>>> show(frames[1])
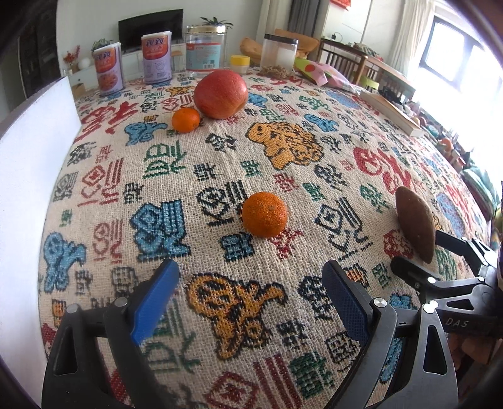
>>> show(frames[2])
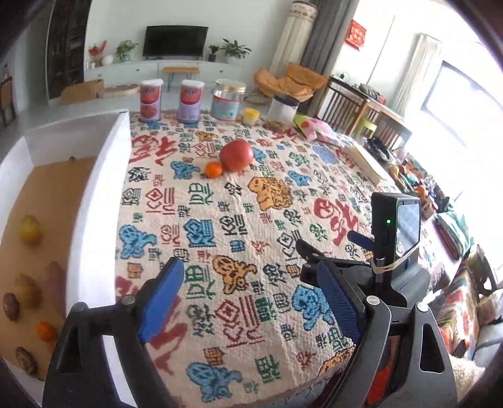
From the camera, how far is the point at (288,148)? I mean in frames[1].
20.9 cm
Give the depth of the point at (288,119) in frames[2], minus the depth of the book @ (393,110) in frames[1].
20.2 cm
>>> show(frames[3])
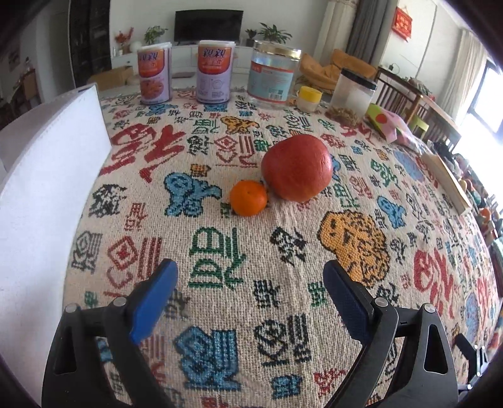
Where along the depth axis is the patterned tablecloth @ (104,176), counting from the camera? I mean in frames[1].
15.7 cm
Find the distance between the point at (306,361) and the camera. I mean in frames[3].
10.6 cm
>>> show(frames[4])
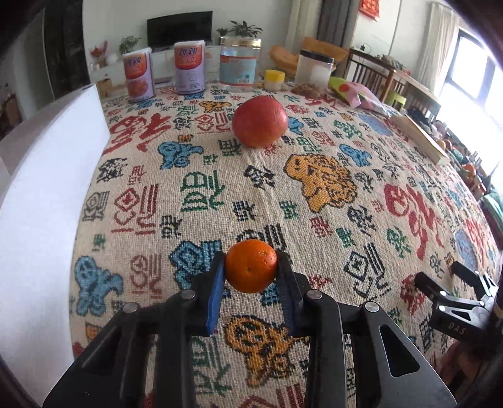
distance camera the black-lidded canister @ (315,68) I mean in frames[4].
34.7 cm
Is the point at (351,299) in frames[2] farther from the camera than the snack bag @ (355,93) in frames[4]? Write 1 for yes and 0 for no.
0
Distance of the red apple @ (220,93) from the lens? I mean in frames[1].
19.2 cm
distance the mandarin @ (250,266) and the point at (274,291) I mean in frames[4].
5.2 cm
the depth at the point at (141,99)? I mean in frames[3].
29.6 cm
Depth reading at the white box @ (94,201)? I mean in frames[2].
16.6 cm
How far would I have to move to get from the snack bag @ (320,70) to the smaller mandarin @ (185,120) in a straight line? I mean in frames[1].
40.9 cm
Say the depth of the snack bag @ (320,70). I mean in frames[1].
38.4 cm
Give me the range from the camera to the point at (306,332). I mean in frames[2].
21.8 cm
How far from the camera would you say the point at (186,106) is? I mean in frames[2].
45.8 cm
